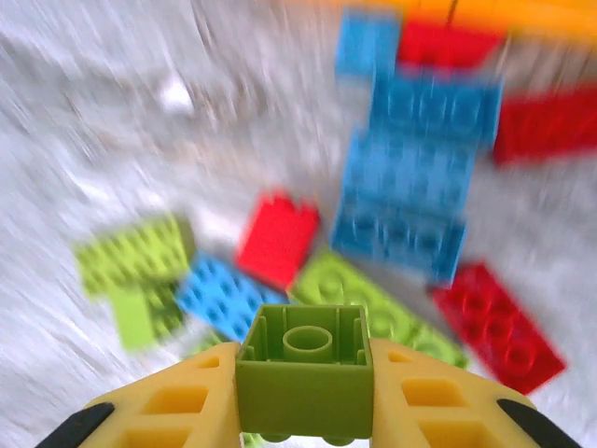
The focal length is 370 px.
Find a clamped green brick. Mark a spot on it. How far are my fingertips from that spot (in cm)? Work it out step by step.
Where the fingertips would meet: pixel (304, 362), depth: about 9.3 cm
Clamped green brick: pixel (303, 369), depth: about 7.4 cm
Ahead = object depth - fingertip depth = 7.4 - 9.3 = -1.9 cm
Right of the fingertips: about 0.0 cm
Down from the fingertips: about -0.6 cm
Straight-line distance = sqrt(ahead^2 + right^2 + down^2) = sqrt((-1.9)^2 + 0.0^2 + (-0.6)^2) = 2.0 cm
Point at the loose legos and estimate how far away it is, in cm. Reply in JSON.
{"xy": [420, 187], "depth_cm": 18.4}
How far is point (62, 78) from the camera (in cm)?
23.1
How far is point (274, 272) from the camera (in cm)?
17.9
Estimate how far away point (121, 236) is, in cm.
20.3
